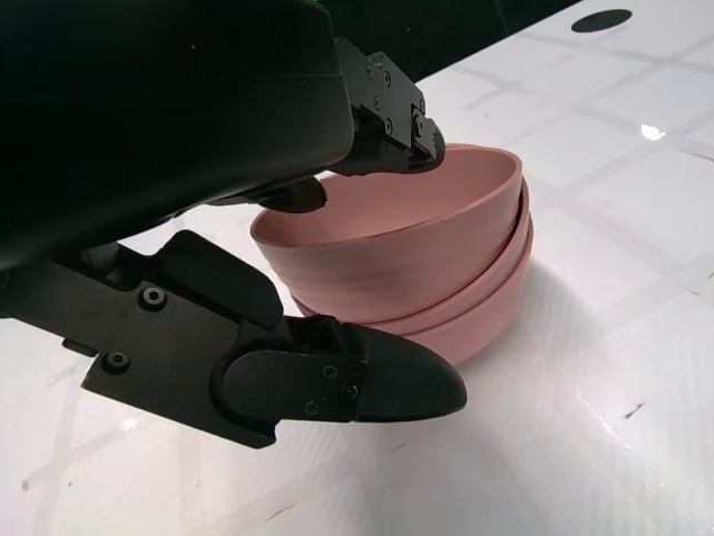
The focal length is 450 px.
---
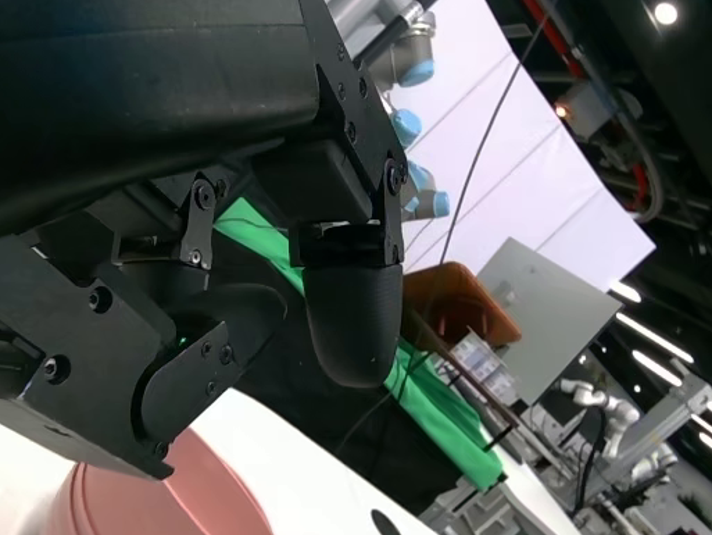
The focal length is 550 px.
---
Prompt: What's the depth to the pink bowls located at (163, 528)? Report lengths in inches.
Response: 8.9 in

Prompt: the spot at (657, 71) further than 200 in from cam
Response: no

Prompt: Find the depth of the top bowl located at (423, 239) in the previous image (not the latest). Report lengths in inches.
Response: 5.7 in

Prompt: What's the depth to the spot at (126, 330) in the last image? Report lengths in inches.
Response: 3.6 in

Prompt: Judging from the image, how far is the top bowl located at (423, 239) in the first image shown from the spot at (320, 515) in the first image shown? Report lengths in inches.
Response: 5.1 in

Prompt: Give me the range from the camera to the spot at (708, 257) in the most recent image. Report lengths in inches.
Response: 145.0 in

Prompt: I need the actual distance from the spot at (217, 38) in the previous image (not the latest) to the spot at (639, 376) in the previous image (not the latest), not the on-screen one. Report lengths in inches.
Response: 8.0 in

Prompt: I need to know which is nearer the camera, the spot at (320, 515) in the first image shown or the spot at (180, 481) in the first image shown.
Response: the spot at (320, 515) in the first image shown

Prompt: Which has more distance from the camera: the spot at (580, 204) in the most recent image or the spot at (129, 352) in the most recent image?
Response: the spot at (580, 204) in the most recent image

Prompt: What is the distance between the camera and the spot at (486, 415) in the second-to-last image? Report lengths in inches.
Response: 7.8 in

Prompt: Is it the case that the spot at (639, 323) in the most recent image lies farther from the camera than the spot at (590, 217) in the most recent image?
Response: yes

